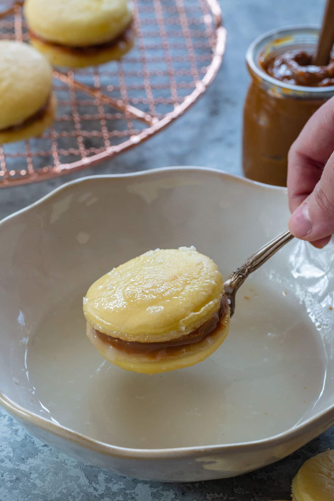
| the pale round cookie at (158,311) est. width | 54 millimeters |
